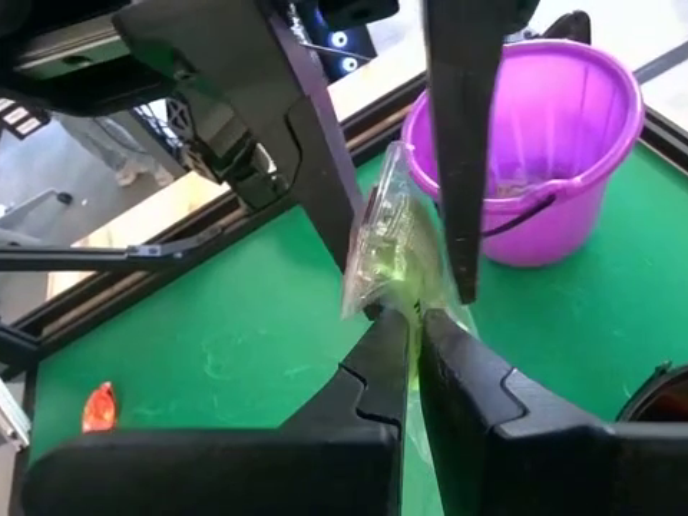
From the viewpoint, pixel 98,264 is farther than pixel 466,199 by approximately 45 centimeters.
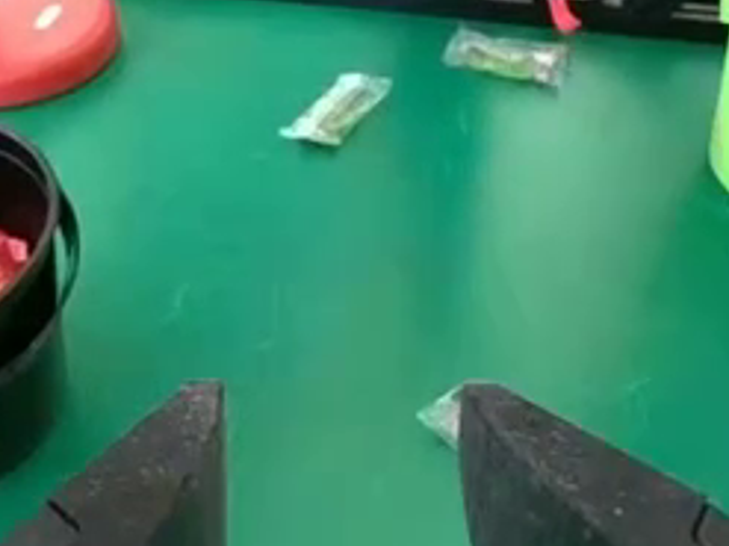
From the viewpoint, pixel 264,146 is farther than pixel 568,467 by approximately 50 centimeters.
